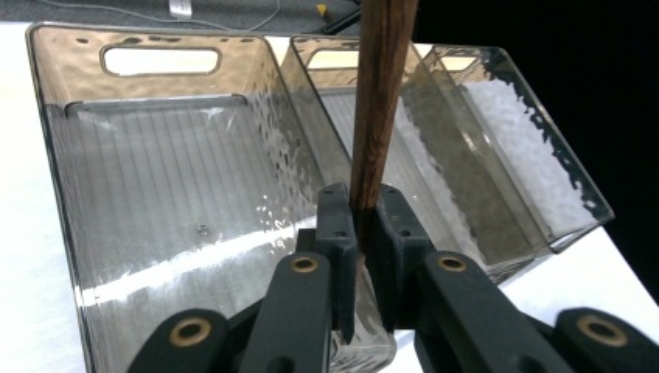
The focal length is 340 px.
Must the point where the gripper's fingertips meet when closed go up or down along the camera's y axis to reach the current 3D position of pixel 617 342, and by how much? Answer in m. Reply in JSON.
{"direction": "down", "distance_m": 0.016}

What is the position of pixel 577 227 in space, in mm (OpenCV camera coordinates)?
(312, 51, 421)

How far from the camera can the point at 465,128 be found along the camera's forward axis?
1.157 feet

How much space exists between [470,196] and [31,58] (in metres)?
0.369

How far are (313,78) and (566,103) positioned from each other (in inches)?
36.10

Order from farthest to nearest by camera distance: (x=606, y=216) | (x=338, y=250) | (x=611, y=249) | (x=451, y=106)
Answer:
1. (x=611, y=249)
2. (x=606, y=216)
3. (x=451, y=106)
4. (x=338, y=250)

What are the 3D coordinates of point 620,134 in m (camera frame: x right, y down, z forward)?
(0.772, -0.140, 0.886)

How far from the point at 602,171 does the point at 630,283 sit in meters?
0.580

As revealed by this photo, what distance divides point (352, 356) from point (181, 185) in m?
0.182

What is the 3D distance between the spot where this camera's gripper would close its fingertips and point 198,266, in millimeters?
182

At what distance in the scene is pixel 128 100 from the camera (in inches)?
11.11

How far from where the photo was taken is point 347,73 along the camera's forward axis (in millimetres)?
388

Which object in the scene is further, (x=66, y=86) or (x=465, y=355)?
(x=66, y=86)

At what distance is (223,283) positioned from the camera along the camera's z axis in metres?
0.253

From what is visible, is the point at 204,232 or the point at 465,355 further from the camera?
the point at 204,232

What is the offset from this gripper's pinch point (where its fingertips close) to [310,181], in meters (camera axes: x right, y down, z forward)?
(-0.024, -0.012, 0.147)

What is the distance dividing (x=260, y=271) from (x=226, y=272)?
0.026 m

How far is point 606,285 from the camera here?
46.4cm

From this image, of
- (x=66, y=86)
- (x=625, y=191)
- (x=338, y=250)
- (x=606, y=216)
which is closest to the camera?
(x=338, y=250)

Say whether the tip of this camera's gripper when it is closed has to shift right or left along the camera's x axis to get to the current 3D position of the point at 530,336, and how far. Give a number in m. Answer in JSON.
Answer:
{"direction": "right", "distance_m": 0.021}

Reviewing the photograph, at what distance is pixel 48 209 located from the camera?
0.227 metres

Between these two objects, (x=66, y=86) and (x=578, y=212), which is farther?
(x=578, y=212)

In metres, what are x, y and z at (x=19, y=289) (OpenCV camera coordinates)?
(-0.188, 0.062, 0.204)

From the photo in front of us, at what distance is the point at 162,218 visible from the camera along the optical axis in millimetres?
255

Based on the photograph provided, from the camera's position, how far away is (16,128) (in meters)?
0.239

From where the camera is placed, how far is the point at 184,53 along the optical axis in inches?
10.39

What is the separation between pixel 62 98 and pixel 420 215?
1.109ft
